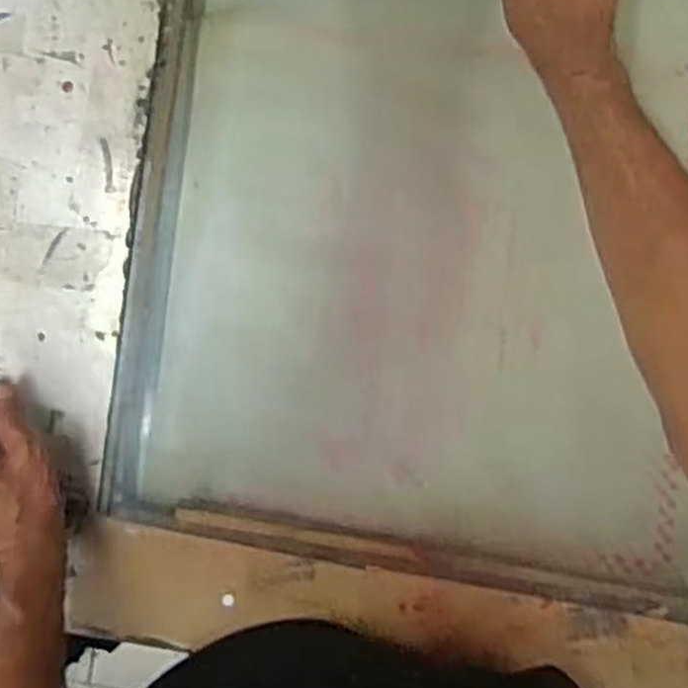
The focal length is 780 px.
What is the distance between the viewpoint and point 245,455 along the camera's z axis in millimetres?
597

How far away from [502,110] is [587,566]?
1.080 ft

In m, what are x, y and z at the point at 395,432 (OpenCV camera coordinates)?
(0.034, 0.060, 0.610)

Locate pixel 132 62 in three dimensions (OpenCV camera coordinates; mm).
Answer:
(-160, -212, 544)

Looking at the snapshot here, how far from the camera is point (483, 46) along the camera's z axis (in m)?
0.58

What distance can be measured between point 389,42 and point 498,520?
14.37 inches

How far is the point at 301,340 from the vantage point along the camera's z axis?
0.60 meters

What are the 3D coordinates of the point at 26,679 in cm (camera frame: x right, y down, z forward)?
(-18.1, 18.3, 46.0)

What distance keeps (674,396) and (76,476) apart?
15.66 inches

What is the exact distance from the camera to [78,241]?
0.56 meters

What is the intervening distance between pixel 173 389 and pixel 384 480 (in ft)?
0.55

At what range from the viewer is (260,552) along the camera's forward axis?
23.29 inches

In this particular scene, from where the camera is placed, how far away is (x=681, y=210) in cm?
45.6

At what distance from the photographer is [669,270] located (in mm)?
442

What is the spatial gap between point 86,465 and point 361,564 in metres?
0.21

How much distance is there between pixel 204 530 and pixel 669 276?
35.7 centimetres

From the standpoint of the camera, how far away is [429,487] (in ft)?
2.00

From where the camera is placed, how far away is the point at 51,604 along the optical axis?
504mm
